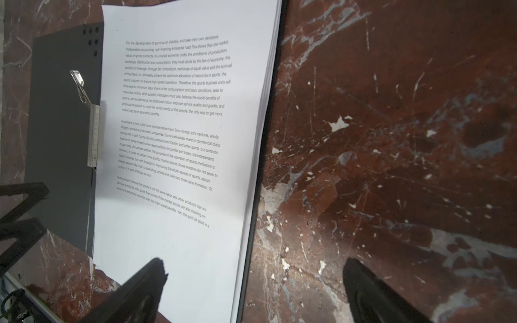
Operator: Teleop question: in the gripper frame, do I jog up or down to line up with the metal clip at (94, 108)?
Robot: Up
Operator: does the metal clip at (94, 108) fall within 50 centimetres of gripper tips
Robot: Yes
